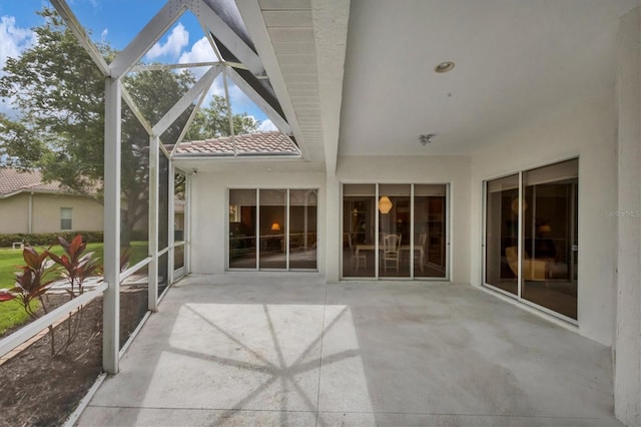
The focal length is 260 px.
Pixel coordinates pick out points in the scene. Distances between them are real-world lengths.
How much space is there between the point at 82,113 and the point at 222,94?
2165mm

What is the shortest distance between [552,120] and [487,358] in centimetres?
357

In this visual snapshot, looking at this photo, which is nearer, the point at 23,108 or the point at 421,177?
the point at 23,108

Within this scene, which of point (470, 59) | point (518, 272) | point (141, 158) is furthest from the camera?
point (518, 272)

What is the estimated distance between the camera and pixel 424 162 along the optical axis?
618cm

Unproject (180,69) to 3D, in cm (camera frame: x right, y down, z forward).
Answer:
(-185, -190, 346)

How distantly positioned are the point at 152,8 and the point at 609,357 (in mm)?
5999

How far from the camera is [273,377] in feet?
8.45

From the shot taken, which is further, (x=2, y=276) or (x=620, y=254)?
(x=620, y=254)

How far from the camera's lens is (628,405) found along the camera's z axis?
2.01 metres

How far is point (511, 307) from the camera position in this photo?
457 centimetres

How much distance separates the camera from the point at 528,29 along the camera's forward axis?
2137 mm

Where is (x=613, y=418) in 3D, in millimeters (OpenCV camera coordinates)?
(2327, 1627, 2082)

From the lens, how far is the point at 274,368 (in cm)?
273

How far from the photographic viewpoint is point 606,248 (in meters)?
3.25

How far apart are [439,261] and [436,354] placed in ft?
12.2

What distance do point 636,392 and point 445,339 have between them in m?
1.62

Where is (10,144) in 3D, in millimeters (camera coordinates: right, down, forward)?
(-1671, -370, 1413)

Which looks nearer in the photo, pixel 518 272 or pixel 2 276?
pixel 2 276

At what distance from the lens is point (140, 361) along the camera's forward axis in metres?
2.83

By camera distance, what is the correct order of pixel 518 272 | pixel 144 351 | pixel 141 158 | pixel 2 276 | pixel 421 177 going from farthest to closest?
pixel 421 177 > pixel 518 272 > pixel 141 158 > pixel 144 351 > pixel 2 276

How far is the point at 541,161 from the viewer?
164 inches

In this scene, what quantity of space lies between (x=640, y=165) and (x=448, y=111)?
215 centimetres
